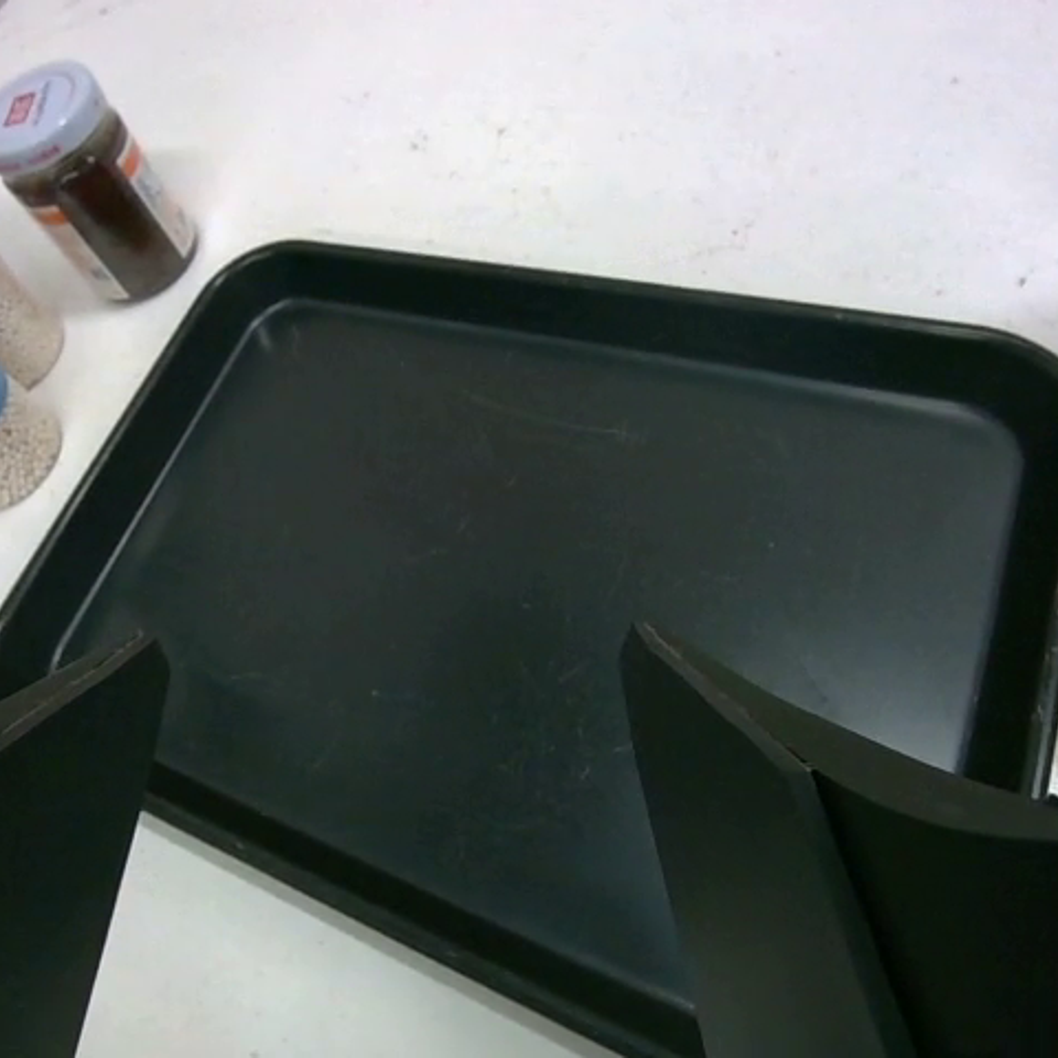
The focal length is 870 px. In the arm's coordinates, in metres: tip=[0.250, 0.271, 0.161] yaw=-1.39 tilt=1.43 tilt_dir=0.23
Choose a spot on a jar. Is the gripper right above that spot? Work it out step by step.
Jar: pixel (67, 155)
Going straight down, the gripper lands at: (543, 829)
Offset right in the picture ≈ -0.165 m
Offset up in the picture ≈ 0.270 m
Picture right, in the arm's axes = (cos(yaw), sin(yaw)) = (cos(-1.39), sin(-1.39)) = (0.180, -0.984)
Picture up, in the arm's axes = (-sin(yaw), cos(yaw)) = (0.984, 0.180)
Move = offset right × picture right + offset up × picture up = -0.165 × (0.180, -0.984) + 0.270 × (0.984, 0.180) = (0.236, 0.211) m
Target = tip + move = (0.250, 0.271) + (0.236, 0.211) = (0.486, 0.482) m
Distance to move = √(0.236² + 0.211²) = 0.317 m
Lined up (within 0.02 m)? 0.317 ≥ 0.02, so no
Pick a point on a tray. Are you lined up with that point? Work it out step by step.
Tray: pixel (395, 494)
Going straight down, the gripper lands at: (543, 829)
Offset right in the picture ≈ -0.046 m
Offset up in the picture ≈ 0.129 m
Picture right, in the arm's axes = (cos(yaw), sin(yaw)) = (cos(-1.39), sin(-1.39)) = (0.180, -0.984)
Picture up, in the arm's axes = (-sin(yaw), cos(yaw)) = (0.984, 0.180)
Move = offset right × picture right + offset up × picture up = -0.046 × (0.180, -0.984) + 0.129 × (0.984, 0.180) = (0.119, 0.068) m
Target = tip + move = (0.250, 0.271) + (0.119, 0.068) = (0.369, 0.339) m
Distance to move = √(0.119² + 0.068²) = 0.137 m
Lined up (within 0.02 m)? 0.137 ≥ 0.02, so no
